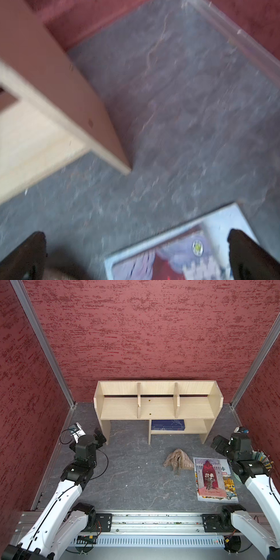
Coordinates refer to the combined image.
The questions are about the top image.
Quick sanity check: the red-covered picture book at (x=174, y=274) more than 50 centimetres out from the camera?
No.

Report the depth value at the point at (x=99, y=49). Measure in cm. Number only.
44.2

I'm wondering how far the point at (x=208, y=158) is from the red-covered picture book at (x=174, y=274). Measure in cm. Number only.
14.9

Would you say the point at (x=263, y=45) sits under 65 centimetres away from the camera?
Yes.

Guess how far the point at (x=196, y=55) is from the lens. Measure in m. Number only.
0.362

